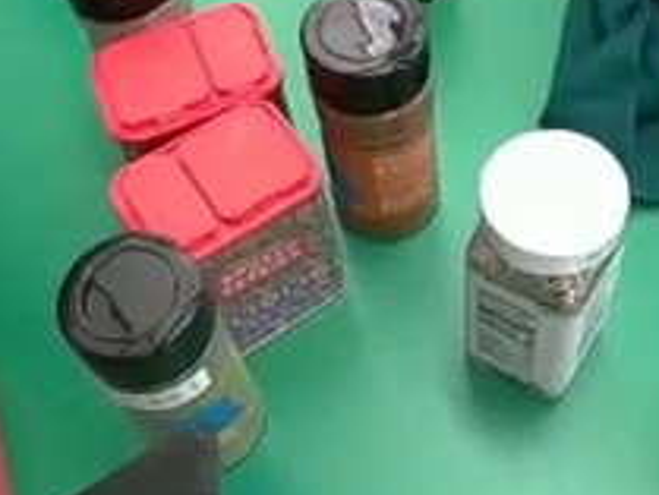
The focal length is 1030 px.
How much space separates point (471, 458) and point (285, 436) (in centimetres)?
7.2

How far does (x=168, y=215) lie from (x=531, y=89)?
19.5cm

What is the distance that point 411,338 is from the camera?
0.408m

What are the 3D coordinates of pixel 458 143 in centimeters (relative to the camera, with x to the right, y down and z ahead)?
(5.8, -4.6, 45.4)

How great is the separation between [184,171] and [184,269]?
0.197ft

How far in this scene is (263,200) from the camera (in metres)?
0.350

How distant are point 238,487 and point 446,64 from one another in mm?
217

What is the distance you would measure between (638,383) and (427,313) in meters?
0.088

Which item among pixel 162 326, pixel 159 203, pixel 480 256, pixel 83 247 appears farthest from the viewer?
pixel 83 247

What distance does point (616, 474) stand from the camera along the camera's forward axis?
1.210 ft

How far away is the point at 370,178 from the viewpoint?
1.292ft

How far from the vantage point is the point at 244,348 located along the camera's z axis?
1.336 ft

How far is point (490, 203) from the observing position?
309 mm

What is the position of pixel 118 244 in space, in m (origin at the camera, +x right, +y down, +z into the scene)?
(-0.064, -0.001, 0.318)

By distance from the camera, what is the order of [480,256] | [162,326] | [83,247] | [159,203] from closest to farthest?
1. [162,326]
2. [480,256]
3. [159,203]
4. [83,247]

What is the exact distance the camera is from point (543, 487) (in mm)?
370

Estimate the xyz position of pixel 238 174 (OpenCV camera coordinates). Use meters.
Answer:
(-0.030, -0.024, 0.356)

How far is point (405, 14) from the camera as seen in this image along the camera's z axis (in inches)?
13.89

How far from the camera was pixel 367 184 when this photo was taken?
39.8cm

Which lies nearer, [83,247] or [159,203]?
[159,203]

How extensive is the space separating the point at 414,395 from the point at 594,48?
7.10 inches
